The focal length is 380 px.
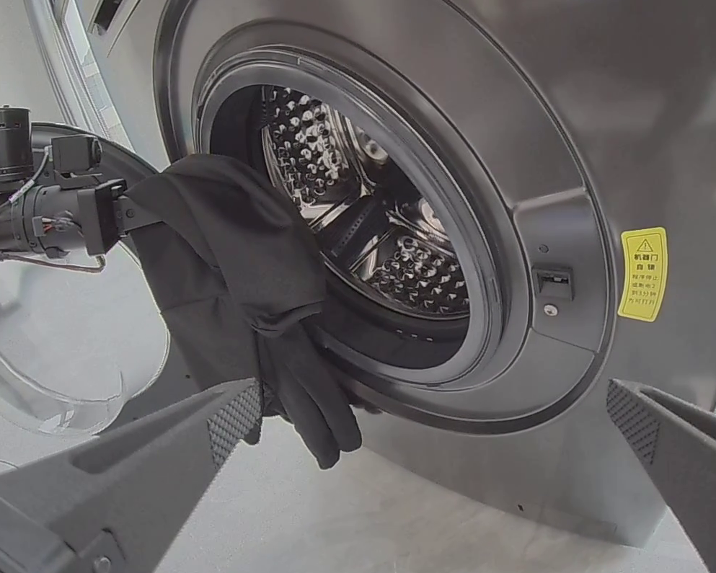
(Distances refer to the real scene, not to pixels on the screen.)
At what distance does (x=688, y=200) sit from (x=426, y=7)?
131 millimetres

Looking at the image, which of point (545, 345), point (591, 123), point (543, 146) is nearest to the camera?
point (591, 123)

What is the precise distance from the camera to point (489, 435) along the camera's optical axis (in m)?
0.333

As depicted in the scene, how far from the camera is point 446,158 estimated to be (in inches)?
6.90

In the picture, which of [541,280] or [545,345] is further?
[545,345]

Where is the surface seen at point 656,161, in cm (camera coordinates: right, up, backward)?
(10.8, 4.1, -10.3)

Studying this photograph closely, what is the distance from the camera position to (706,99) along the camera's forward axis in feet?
0.256

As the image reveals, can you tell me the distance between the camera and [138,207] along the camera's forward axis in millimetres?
292

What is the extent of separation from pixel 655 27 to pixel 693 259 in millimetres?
95

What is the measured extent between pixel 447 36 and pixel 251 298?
25.3 cm

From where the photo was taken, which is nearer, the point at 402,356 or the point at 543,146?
the point at 543,146

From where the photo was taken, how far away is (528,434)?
29.7 centimetres

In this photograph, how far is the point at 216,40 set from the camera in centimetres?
23.1

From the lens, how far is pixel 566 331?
0.650 feet

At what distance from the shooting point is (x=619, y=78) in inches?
3.69

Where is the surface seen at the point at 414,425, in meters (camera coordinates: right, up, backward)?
(0.062, -0.165, -0.438)

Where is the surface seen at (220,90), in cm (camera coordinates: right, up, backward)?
(-11.0, 14.2, -25.5)

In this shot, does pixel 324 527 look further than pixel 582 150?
Yes

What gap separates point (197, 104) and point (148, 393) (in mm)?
386

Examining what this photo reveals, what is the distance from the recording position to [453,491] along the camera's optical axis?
0.556m

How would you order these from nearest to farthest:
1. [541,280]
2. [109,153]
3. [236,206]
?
[541,280], [236,206], [109,153]

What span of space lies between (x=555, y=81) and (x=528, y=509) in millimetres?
518

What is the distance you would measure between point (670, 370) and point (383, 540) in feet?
1.730
